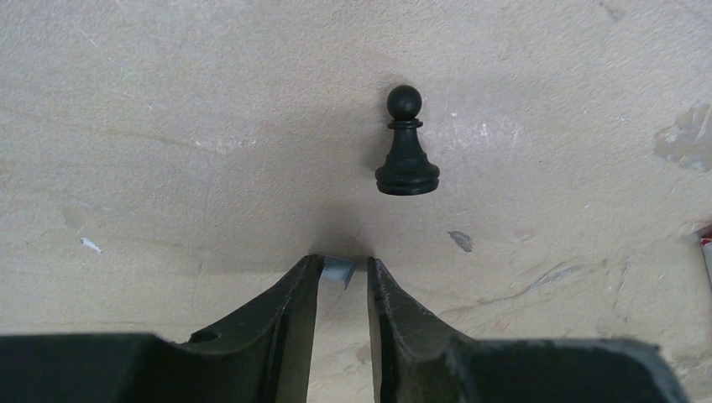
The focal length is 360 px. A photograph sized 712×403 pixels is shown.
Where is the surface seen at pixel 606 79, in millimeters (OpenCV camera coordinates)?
(81, -41, 118)

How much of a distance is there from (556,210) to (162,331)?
0.180m

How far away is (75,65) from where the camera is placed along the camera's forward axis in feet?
0.350

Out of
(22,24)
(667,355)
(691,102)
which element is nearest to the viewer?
(22,24)

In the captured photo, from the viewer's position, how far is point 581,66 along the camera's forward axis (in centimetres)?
11.5

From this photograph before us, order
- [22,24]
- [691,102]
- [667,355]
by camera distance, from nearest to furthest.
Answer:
[22,24], [691,102], [667,355]

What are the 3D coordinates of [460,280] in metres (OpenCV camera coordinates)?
(0.044, 0.034, 0.160)

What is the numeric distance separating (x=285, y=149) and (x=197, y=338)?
0.070 meters

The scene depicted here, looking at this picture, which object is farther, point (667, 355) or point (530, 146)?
point (667, 355)

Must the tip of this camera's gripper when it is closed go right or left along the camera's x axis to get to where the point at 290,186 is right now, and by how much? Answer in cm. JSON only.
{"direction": "left", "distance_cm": 1.8}

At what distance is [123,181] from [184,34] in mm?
57

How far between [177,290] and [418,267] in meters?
0.104

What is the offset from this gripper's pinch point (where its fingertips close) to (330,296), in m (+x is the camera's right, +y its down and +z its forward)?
(-0.006, 0.017, 0.012)

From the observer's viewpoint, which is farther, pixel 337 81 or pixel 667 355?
pixel 667 355

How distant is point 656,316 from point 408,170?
6.42 inches

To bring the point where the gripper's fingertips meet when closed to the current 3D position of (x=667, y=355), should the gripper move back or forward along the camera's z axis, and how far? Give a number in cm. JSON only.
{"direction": "forward", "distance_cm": 4.9}

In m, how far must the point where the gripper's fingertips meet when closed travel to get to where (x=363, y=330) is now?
0.044

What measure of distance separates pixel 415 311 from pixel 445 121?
0.066 m

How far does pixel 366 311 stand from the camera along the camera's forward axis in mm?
166

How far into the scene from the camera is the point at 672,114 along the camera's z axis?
126mm

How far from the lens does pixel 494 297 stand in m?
0.166

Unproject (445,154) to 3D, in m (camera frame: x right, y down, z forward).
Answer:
(0.030, -0.018, 0.128)

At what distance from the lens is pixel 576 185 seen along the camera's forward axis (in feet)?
0.454

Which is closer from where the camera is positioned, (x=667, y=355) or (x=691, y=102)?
(x=691, y=102)

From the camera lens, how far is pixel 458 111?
0.121 metres

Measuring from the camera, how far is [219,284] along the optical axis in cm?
15.3

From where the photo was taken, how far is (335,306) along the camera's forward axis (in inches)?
6.44
